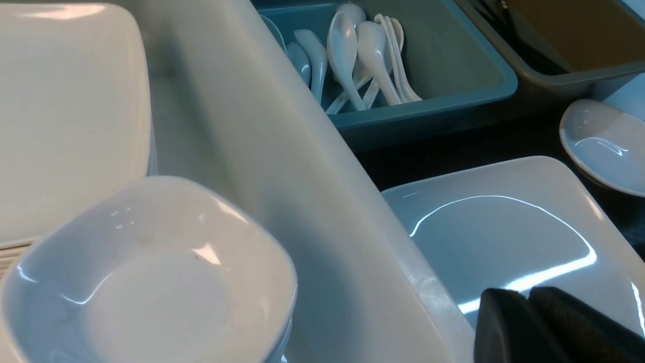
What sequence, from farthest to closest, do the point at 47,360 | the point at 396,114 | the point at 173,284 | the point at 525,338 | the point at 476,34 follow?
the point at 476,34 → the point at 396,114 → the point at 173,284 → the point at 47,360 → the point at 525,338

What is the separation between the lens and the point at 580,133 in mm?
561

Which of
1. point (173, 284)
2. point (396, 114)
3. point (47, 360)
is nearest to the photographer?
point (47, 360)

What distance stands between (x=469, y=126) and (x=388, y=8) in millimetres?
190

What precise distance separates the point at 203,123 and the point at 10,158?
0.157 metres

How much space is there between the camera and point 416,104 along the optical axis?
43.6cm

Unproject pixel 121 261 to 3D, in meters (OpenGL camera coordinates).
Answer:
(-0.106, -0.042, -0.272)

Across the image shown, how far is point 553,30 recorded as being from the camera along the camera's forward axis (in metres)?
0.688

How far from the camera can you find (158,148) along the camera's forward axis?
0.461 metres

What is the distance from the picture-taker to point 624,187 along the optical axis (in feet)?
1.641

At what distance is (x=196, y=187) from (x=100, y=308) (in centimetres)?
7.8

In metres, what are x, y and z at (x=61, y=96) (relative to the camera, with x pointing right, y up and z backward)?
(-0.199, 0.065, -0.398)

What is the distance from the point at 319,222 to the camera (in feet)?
1.053

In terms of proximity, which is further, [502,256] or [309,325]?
[502,256]

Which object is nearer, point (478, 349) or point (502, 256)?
point (478, 349)

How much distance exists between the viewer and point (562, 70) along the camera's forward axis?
65.6 cm

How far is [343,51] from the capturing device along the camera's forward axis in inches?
21.56

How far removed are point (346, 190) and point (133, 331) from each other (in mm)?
133

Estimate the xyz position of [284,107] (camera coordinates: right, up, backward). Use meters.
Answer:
(-0.024, 0.047, -0.329)

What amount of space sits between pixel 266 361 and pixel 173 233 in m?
0.090

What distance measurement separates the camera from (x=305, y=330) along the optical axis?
0.371 meters

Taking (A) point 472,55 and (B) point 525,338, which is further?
(A) point 472,55

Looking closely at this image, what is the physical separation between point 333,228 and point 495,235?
210 mm
